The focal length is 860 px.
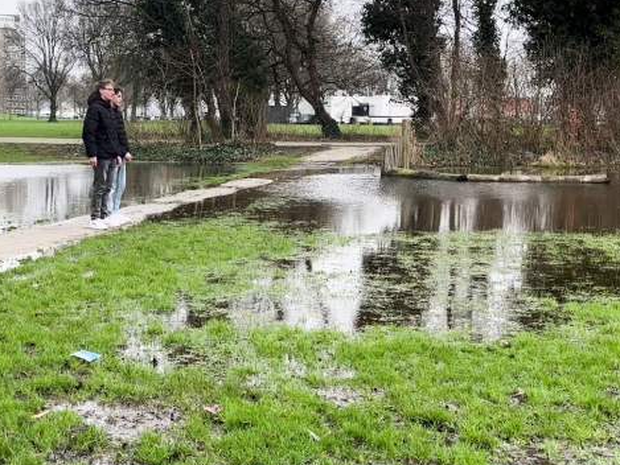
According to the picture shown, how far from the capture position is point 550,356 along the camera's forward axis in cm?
582

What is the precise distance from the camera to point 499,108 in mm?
21977

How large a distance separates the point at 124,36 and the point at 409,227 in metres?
25.6

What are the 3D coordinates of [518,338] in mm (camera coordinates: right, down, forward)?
(1483, 755, 6277)

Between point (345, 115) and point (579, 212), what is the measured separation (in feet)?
202

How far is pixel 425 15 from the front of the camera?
36.1 m

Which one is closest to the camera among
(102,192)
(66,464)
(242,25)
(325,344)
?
(66,464)

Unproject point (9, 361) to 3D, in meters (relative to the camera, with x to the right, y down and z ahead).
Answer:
(-1.93, 0.83, 5.45)

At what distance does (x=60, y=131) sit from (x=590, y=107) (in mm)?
35688

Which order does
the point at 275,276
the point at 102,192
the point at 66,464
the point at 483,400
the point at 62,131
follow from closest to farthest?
the point at 66,464, the point at 483,400, the point at 275,276, the point at 102,192, the point at 62,131

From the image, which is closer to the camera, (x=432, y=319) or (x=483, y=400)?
(x=483, y=400)

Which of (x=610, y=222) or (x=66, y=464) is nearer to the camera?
(x=66, y=464)

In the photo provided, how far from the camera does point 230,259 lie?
31.6ft

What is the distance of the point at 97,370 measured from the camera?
535cm

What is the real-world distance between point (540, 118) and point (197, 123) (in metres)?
12.2

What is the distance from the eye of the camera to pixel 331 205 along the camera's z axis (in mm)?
15452

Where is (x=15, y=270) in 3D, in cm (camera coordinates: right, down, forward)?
(-304, 39, 869)

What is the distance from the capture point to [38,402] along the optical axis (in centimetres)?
478

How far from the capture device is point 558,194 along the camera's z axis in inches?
691

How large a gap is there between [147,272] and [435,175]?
539 inches

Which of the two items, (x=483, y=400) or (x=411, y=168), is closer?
(x=483, y=400)

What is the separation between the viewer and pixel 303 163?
27056mm

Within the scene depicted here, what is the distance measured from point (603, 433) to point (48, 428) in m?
2.84
